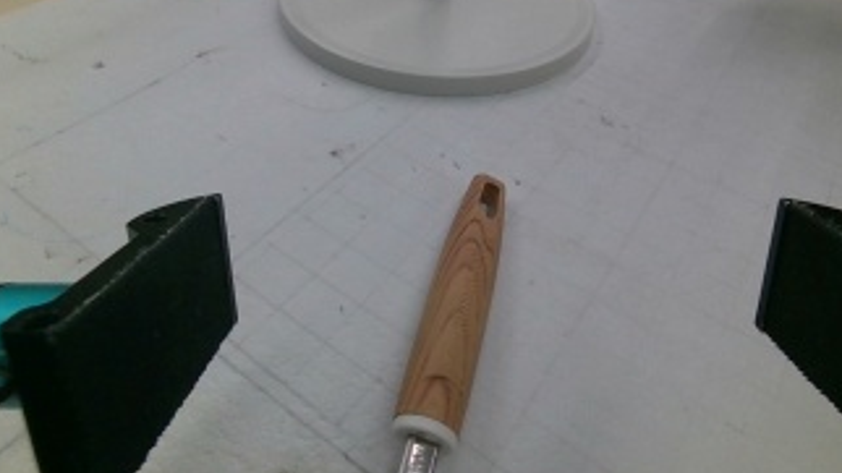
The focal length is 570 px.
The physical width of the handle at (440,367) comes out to 2.1 centimeters.
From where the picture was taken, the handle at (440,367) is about 17.7 centimeters away.
